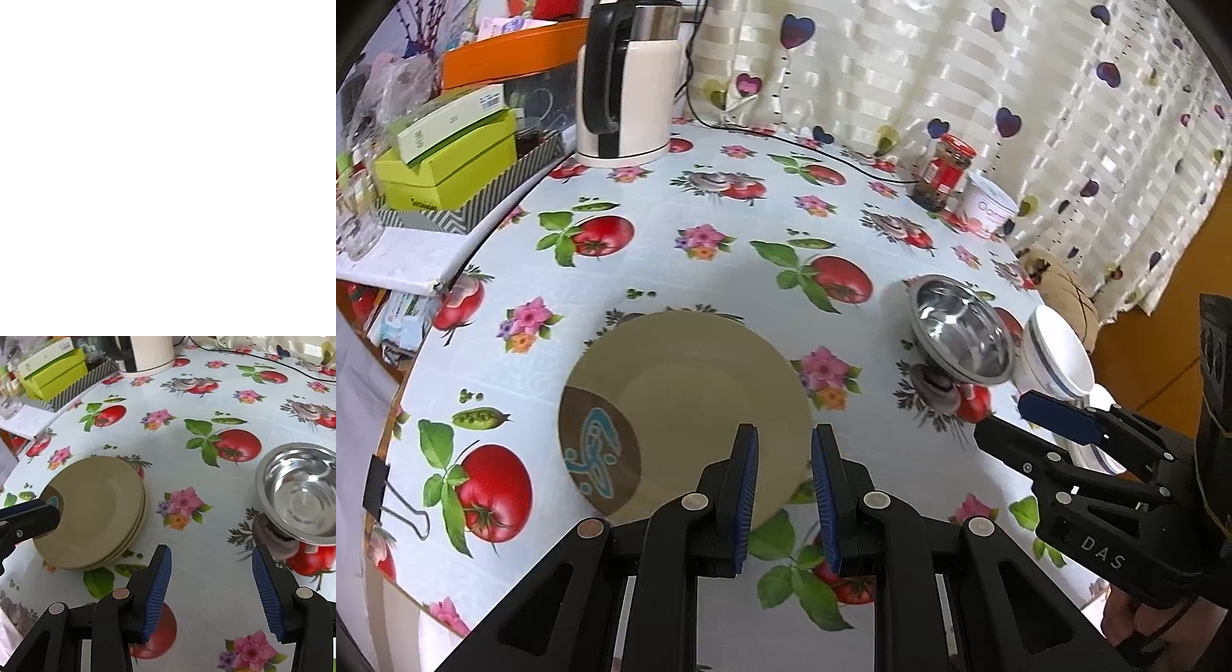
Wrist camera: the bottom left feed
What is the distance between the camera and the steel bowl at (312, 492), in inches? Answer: That's 8.8in.
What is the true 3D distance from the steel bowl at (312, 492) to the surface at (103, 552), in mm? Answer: Somewhere around 241mm.
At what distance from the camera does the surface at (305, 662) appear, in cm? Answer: 4.1cm from the camera.
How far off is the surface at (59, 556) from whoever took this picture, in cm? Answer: Close to 21.6cm.
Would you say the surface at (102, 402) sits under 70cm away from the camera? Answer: yes
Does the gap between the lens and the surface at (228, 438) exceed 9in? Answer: yes
